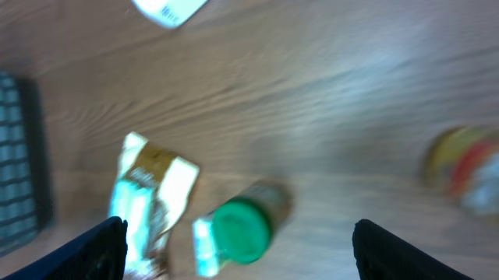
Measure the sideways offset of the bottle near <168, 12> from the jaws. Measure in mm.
left by 104 millimeters
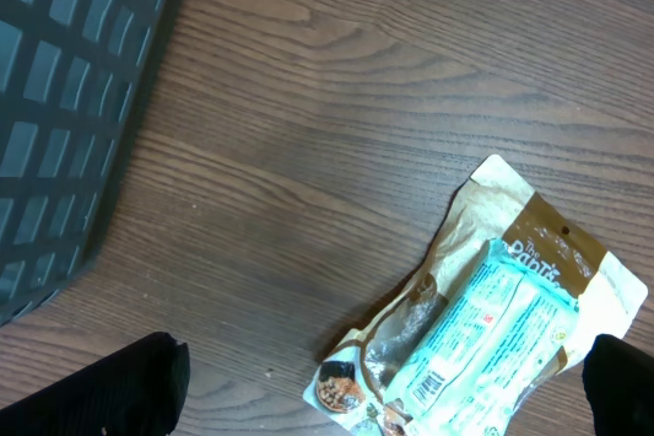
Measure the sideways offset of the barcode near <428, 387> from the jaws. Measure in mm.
right by 37 millimeters
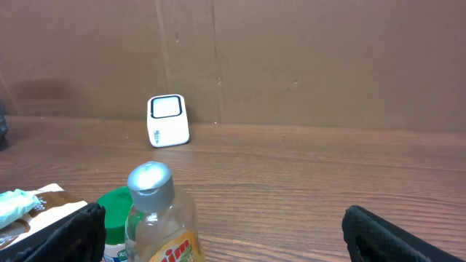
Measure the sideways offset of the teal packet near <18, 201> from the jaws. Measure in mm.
left by 286 millimeters
